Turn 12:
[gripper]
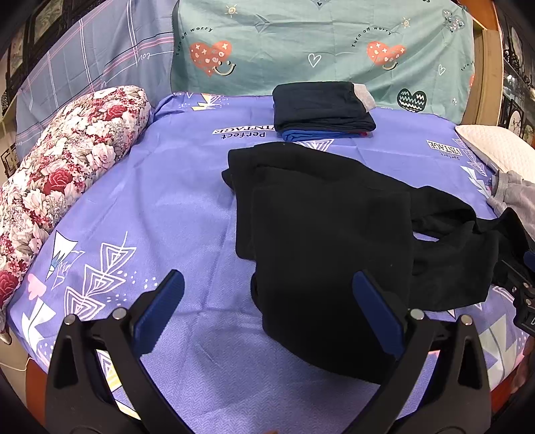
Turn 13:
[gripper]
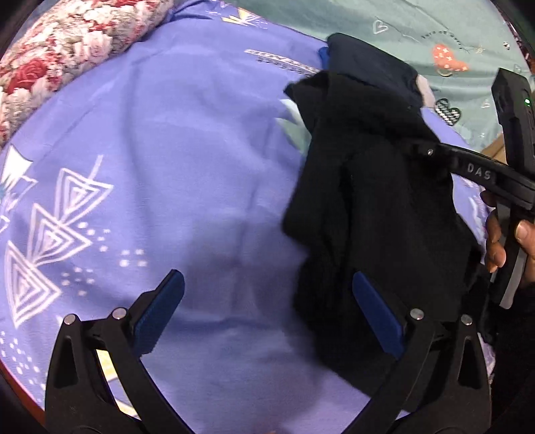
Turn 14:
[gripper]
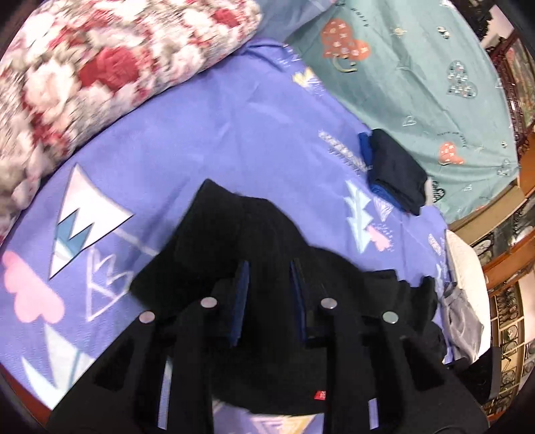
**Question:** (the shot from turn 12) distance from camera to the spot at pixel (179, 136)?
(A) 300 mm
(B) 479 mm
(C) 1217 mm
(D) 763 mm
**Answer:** B

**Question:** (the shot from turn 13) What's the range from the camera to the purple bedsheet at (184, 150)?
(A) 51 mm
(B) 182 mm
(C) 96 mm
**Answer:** B

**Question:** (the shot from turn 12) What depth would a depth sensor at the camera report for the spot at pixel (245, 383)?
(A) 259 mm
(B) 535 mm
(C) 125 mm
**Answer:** C

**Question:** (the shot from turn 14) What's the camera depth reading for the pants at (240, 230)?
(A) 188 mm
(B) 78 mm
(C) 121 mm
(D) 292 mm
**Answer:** A

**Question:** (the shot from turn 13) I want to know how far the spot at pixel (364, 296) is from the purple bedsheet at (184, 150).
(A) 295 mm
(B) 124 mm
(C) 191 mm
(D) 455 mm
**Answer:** C

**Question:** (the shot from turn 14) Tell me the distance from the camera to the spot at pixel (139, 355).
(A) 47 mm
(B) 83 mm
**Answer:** A

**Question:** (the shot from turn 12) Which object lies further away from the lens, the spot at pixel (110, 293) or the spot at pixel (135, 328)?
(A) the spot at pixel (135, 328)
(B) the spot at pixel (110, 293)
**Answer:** B

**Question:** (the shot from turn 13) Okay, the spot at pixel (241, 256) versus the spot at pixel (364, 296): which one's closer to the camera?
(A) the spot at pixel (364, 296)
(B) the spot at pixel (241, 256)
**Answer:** A

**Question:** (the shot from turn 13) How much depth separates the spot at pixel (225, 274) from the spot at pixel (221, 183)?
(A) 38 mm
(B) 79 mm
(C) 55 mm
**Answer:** A

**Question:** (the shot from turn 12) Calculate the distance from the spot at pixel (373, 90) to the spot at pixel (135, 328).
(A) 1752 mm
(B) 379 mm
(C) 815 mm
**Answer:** C

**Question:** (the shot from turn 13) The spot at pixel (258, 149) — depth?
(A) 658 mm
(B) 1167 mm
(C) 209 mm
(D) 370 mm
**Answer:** C

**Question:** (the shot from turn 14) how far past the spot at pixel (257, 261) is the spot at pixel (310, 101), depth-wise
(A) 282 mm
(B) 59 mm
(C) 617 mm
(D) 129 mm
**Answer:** A

